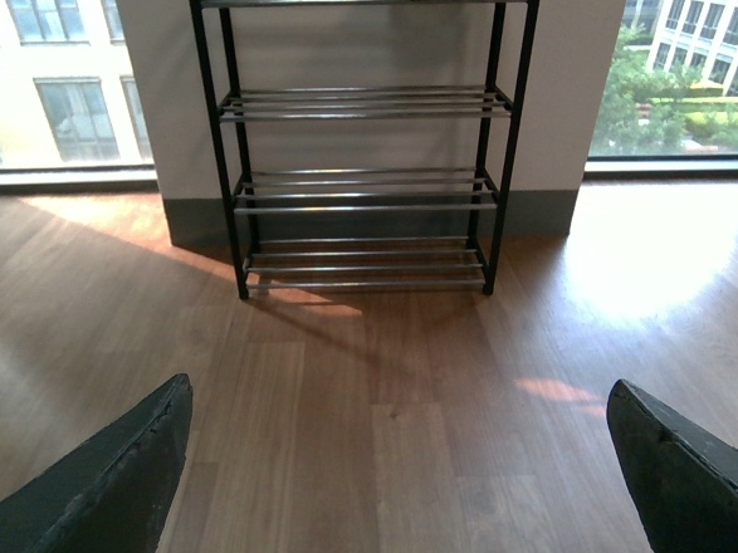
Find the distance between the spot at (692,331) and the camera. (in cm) 90.7 centimetres
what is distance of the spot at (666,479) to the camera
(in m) 0.082 metres
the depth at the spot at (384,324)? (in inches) 36.1 inches
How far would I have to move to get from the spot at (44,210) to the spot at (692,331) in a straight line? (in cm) 152.9 centimetres
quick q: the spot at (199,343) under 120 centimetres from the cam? Yes
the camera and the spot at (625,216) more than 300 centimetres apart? No
